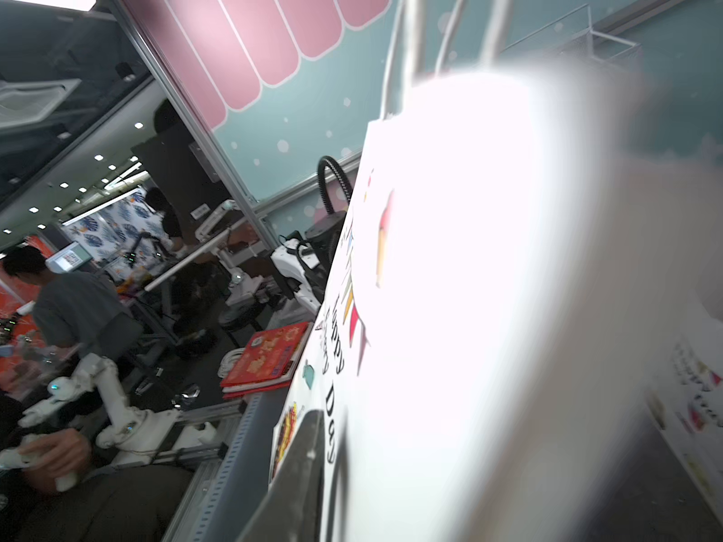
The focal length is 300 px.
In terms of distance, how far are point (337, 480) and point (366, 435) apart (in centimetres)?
1.7

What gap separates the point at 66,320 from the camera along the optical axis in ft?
6.327

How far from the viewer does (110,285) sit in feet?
7.638

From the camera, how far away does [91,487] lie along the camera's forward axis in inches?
29.78

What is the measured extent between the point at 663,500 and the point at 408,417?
52.4 centimetres

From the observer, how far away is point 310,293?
2.027 ft

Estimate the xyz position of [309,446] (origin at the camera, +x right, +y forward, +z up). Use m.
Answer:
(-0.014, 0.079, -0.042)

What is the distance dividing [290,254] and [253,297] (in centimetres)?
95.8

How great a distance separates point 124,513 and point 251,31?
3.424 ft

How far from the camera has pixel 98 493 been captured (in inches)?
29.01

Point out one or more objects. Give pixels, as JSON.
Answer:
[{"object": "bag", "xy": [461, 281]}]

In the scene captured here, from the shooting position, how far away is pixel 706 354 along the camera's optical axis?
27.9cm

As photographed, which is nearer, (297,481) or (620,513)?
(297,481)

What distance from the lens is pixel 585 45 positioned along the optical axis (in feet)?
1.768

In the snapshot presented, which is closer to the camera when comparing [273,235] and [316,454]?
[316,454]

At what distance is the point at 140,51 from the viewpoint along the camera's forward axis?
0.622 meters

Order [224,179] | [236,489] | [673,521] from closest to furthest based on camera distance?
[673,521] < [236,489] < [224,179]

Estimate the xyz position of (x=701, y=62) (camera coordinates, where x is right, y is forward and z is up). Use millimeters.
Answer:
(615, 568, 353)
